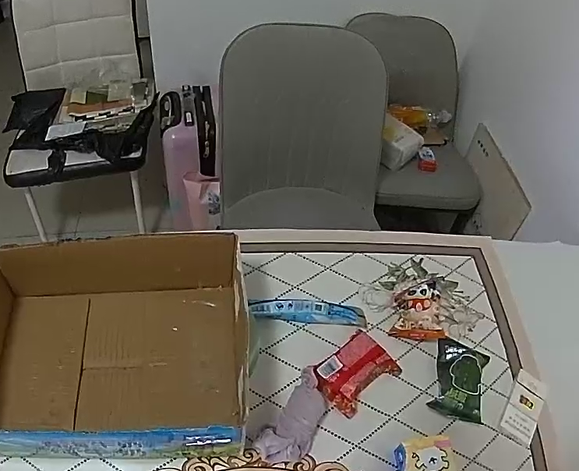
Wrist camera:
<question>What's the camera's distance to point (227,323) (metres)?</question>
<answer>0.612 m</answer>
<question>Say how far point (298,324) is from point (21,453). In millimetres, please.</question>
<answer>389 mm</answer>
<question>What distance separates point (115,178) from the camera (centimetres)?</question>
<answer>182.1 cm</answer>
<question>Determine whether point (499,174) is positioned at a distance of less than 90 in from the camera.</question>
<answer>yes</answer>
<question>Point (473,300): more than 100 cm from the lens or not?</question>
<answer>no</answer>
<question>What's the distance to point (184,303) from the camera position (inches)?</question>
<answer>24.5 in</answer>
